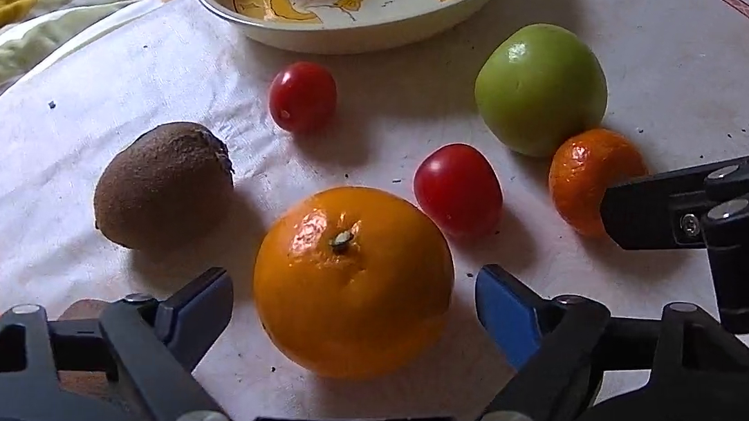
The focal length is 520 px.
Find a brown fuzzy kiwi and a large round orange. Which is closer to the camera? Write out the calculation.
Brown fuzzy kiwi: at (164, 184), depth ≈ 18.5 cm
Large round orange: at (354, 280), depth ≈ 12.7 cm
Depths: 12.7 < 18.5
Answer: large round orange
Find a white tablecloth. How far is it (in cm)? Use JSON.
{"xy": [605, 10], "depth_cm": 27.1}
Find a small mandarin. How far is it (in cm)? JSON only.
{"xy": [595, 178], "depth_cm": 16.6}
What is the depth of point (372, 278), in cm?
12.7
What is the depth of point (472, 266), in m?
0.18
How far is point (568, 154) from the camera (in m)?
0.17
